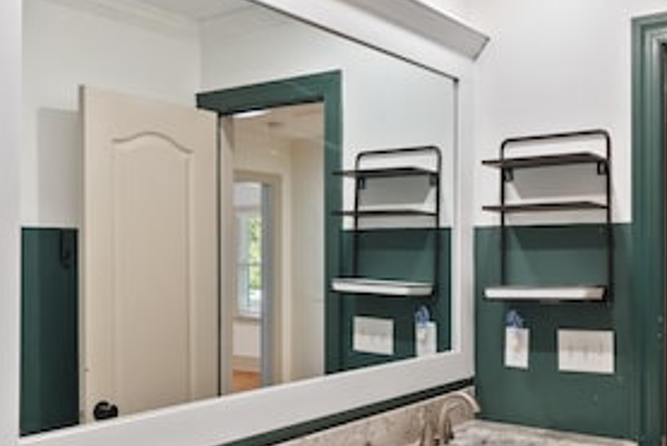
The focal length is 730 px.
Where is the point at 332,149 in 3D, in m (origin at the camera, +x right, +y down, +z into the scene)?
(0.01, -0.20, 2.09)

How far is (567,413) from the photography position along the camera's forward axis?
219 cm

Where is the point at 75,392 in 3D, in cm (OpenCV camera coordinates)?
(-46, 31, 142)

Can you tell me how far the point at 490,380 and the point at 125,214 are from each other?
1.34 meters

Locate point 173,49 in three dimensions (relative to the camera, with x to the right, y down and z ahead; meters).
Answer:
(-0.32, -0.36, 1.64)

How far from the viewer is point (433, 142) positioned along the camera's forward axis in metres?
2.35

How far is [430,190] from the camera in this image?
2.34 meters

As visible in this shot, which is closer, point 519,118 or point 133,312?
point 133,312

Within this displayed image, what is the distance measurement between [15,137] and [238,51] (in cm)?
59

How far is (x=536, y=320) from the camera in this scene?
2.27m

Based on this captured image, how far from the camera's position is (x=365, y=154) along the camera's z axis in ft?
7.17

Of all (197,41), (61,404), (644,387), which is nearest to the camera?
(61,404)

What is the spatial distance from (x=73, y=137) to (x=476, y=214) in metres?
1.38

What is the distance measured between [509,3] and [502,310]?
3.31ft

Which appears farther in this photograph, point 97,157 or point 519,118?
point 519,118

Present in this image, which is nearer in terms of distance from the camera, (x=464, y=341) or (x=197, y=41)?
(x=197, y=41)

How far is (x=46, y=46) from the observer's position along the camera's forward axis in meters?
1.41

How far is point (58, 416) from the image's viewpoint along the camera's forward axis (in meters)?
1.39

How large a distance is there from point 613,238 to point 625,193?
0.46ft

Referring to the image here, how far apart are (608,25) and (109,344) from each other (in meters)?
1.66

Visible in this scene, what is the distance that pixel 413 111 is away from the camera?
229cm

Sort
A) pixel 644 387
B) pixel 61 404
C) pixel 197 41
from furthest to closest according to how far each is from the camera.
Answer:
pixel 644 387 → pixel 197 41 → pixel 61 404

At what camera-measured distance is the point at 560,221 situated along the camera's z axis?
2234 mm
